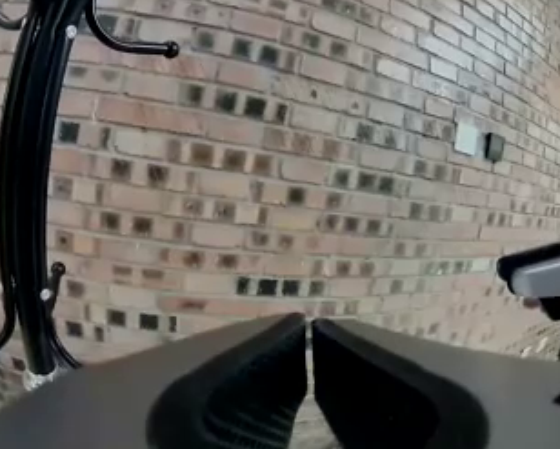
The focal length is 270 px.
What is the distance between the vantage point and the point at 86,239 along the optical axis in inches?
23.59

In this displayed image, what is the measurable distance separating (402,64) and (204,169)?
0.610m

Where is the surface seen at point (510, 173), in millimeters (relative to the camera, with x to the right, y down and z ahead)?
(893, -170, 845)

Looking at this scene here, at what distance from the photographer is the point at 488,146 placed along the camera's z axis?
2.541 ft

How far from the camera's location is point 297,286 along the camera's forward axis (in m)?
0.752

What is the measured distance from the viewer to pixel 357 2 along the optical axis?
1.843 ft

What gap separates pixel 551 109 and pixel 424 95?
2.759 feet

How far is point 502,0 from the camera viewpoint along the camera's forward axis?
637mm

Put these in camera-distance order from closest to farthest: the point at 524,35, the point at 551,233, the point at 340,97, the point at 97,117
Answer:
the point at 97,117 → the point at 340,97 → the point at 524,35 → the point at 551,233

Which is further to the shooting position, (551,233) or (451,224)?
(551,233)

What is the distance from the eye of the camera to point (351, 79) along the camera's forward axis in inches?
24.47

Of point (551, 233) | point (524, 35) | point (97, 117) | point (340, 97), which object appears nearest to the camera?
point (97, 117)

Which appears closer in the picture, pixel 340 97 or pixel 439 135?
pixel 340 97

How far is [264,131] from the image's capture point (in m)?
0.617

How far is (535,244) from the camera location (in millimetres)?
1016

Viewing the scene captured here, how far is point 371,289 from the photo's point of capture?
818mm

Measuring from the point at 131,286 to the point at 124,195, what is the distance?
227mm

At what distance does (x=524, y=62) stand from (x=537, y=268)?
45.74 inches

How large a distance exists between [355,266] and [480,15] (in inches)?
38.71

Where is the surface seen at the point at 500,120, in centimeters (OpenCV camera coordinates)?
(80.9, -35.6, 77.0)

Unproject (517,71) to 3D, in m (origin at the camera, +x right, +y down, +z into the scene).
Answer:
(0.926, -0.568, 0.734)

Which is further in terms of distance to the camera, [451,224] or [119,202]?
[451,224]

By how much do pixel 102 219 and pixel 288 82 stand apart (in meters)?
0.543
